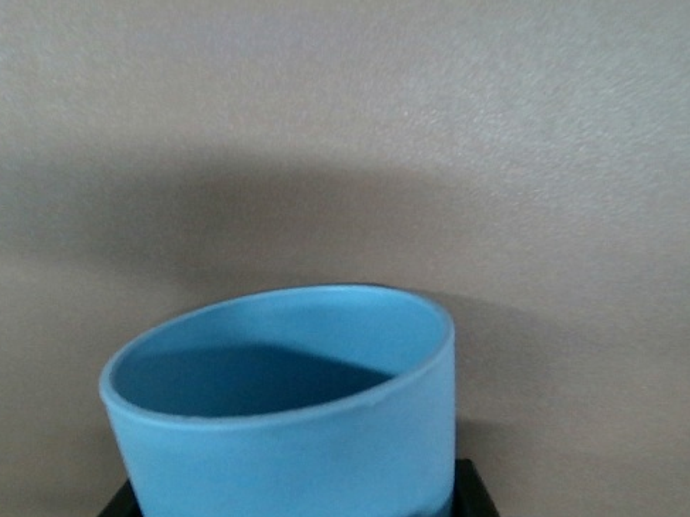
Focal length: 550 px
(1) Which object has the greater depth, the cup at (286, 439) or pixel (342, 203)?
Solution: pixel (342, 203)
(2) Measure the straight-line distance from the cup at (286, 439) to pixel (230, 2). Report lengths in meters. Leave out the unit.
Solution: 0.107
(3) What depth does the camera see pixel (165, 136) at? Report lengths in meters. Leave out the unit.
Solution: 0.146
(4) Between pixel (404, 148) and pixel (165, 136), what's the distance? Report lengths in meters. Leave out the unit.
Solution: 0.063
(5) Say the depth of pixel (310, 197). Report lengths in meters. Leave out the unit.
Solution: 0.146
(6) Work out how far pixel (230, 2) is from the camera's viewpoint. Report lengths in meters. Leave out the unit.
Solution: 0.139
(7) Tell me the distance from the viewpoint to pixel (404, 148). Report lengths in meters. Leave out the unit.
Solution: 0.142
